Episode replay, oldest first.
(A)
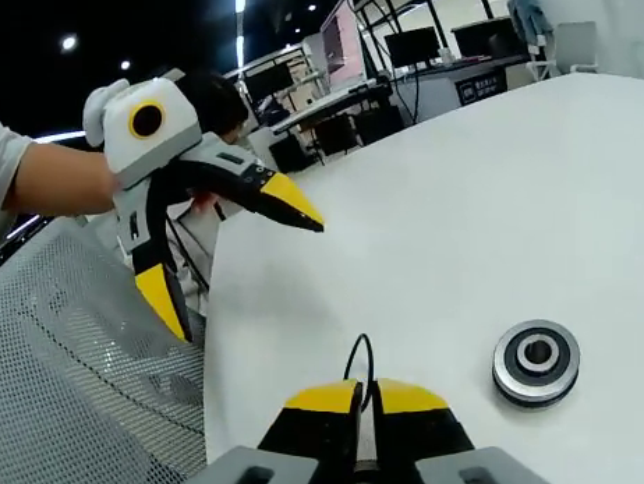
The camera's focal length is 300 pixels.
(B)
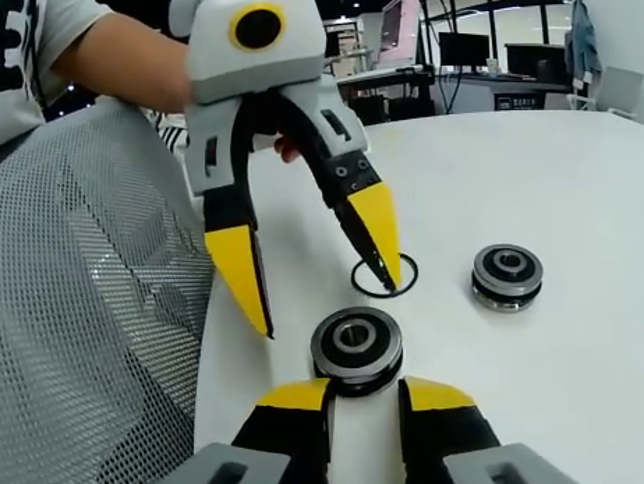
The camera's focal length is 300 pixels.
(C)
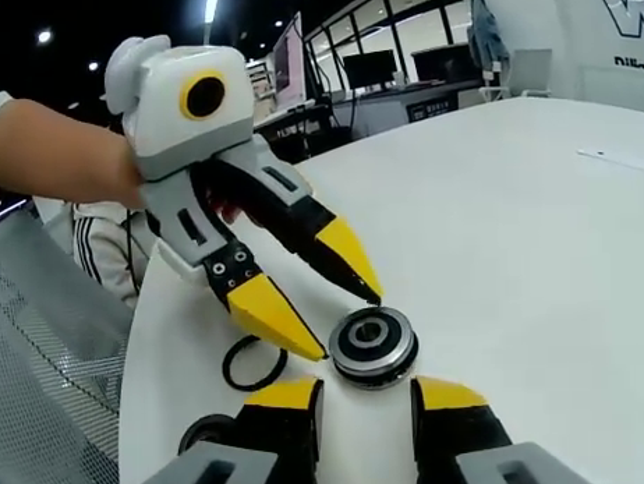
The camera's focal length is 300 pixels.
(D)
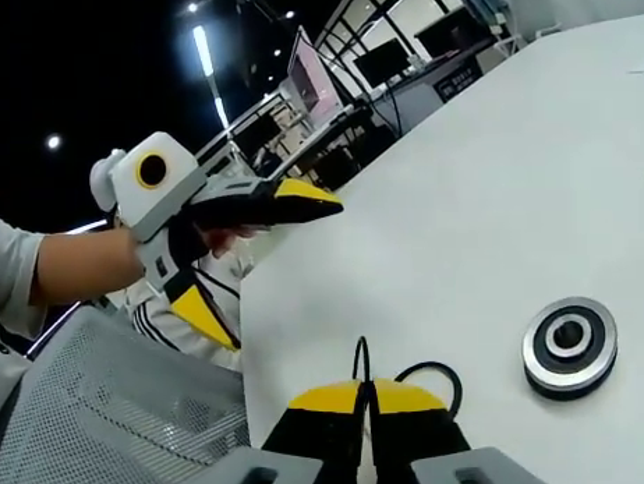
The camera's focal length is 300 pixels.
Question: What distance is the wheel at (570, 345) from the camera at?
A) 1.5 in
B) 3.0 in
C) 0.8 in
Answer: B)

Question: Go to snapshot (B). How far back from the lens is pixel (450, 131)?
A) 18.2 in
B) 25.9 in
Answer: A)

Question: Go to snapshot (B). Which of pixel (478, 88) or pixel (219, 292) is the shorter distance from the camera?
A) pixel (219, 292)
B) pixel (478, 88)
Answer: A)

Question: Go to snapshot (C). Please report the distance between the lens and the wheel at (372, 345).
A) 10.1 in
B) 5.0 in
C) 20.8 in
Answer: B)

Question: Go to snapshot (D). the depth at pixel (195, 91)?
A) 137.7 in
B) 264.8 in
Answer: A)

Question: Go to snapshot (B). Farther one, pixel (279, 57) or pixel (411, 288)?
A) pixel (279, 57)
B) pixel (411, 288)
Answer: B)

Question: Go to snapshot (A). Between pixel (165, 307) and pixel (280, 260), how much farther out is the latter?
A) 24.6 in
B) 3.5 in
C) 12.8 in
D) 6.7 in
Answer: D)

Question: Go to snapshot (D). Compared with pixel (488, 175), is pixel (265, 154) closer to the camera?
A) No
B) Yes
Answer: A)

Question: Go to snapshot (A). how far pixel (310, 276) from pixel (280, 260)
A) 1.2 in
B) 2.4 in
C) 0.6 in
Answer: B)

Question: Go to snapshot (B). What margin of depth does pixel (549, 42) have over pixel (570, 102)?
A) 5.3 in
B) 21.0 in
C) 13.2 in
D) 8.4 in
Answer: B)

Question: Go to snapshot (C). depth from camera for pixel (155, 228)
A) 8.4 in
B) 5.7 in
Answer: B)

